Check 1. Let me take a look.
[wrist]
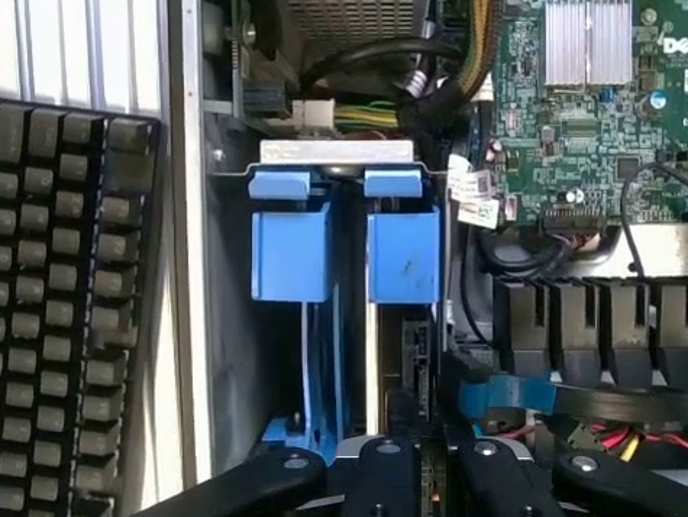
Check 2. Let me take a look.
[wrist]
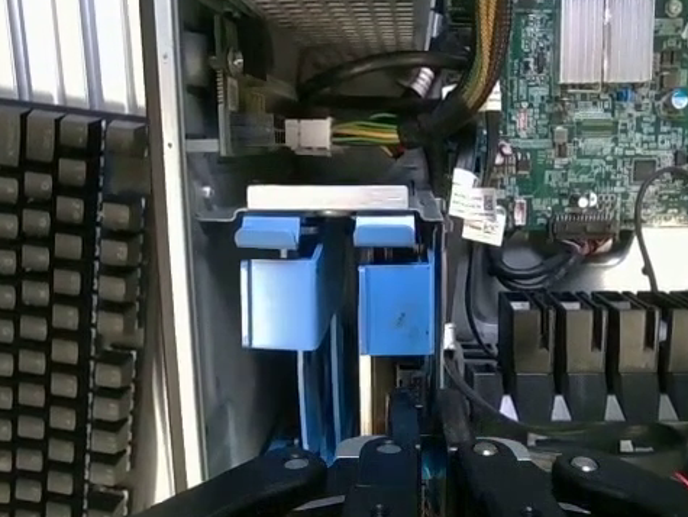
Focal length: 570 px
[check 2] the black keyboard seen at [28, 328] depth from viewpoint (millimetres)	316
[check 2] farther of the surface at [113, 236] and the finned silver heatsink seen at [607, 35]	surface at [113, 236]
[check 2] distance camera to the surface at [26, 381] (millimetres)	324
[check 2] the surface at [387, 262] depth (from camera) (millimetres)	161
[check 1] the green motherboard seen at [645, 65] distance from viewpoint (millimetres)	282
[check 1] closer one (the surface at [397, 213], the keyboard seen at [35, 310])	surface at [397, 213]
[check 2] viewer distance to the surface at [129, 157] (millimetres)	300
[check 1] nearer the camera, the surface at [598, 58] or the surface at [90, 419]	surface at [598, 58]
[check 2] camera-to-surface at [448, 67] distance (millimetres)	207
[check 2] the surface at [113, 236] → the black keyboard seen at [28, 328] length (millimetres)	71
